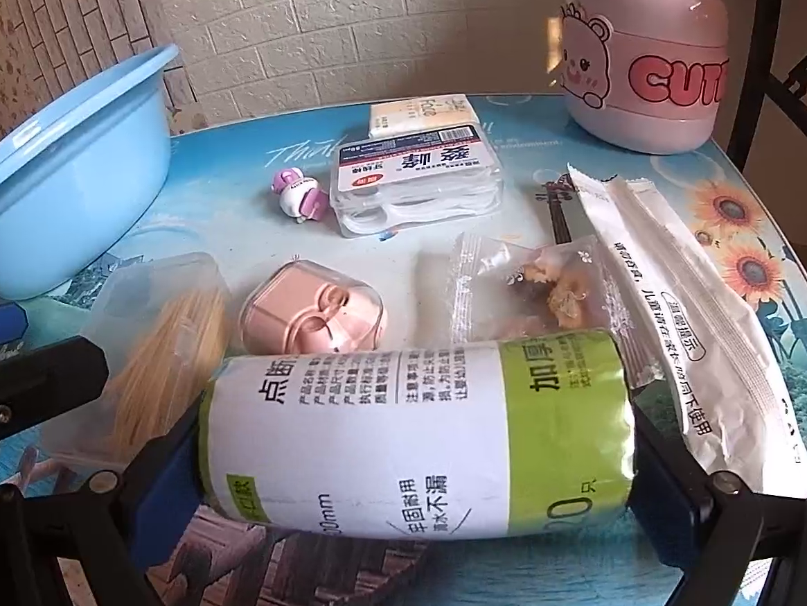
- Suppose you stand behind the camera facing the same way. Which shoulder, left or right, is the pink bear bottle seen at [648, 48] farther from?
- left
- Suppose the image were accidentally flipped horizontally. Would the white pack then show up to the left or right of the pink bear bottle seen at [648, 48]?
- right
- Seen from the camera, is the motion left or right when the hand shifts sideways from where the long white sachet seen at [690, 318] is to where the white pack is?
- left
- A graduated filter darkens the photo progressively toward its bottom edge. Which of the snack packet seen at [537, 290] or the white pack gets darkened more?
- the snack packet
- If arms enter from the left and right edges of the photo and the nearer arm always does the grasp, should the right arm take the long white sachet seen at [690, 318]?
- yes
